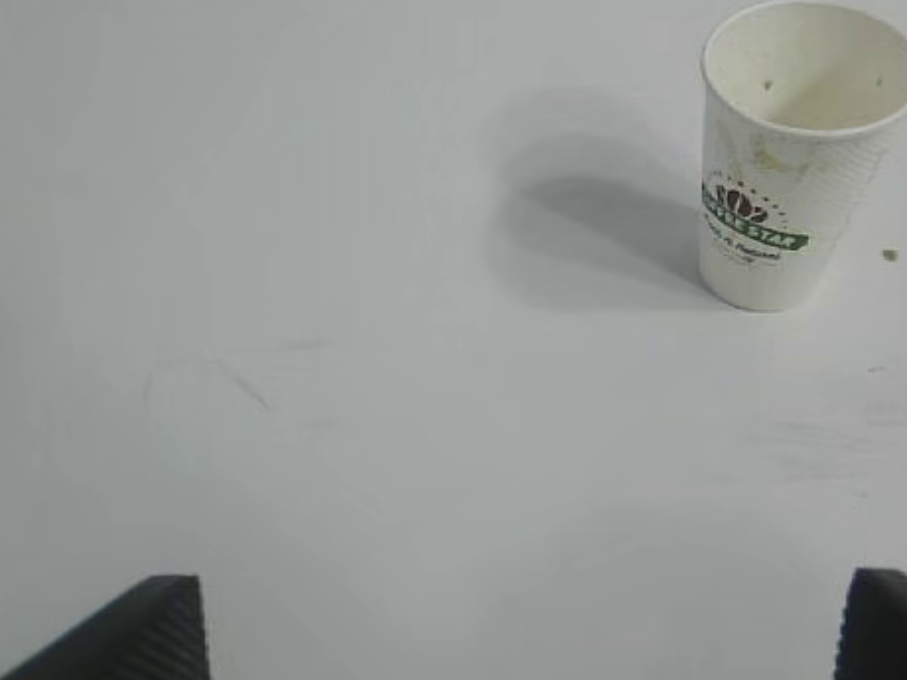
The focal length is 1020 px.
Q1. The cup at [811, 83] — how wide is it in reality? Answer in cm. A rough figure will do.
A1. 7 cm.

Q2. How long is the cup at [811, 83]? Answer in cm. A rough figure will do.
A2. 13 cm.

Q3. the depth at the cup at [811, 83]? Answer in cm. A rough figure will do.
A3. 44 cm.

